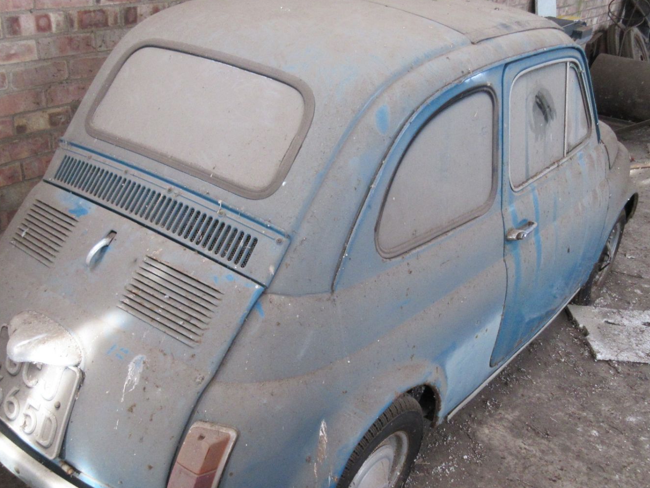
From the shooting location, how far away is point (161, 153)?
231cm

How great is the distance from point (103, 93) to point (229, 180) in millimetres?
837

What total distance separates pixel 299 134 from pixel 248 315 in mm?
605

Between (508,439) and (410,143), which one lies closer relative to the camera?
(410,143)

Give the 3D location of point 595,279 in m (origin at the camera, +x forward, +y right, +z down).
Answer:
(4.22, 1.74, 0.23)

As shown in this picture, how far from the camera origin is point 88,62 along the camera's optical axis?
330 centimetres

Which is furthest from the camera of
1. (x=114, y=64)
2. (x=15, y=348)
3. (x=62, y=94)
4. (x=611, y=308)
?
(x=611, y=308)

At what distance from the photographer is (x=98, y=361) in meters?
1.95

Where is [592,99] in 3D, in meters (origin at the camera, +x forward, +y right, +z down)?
(3.45, 1.39, -0.75)

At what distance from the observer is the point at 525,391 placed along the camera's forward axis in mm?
3436

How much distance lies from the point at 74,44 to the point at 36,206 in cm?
113

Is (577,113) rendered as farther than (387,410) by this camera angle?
Yes

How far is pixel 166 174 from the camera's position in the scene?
224 cm

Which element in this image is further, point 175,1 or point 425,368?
point 175,1

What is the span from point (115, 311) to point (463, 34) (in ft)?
5.23

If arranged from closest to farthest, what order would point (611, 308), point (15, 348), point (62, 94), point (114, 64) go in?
1. point (15, 348)
2. point (114, 64)
3. point (62, 94)
4. point (611, 308)

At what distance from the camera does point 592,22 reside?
9246 millimetres

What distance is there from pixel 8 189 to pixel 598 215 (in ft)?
9.70

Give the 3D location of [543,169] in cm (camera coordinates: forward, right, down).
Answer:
(291, 96, -32)

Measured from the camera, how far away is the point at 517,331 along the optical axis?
2965 millimetres

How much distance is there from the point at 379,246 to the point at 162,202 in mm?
725

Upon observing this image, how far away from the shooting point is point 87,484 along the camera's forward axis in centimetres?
191

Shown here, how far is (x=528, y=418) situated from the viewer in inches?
127
